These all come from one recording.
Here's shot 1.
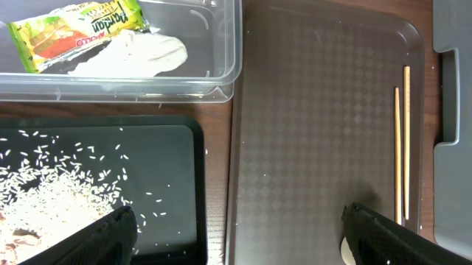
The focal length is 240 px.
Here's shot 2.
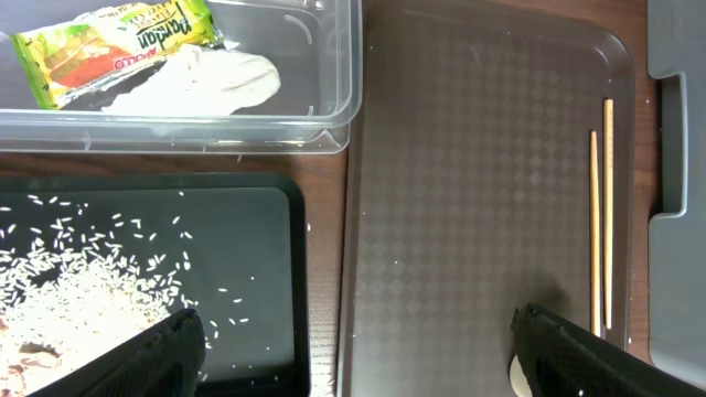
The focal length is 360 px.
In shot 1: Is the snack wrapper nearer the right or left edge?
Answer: left
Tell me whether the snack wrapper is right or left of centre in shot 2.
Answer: left
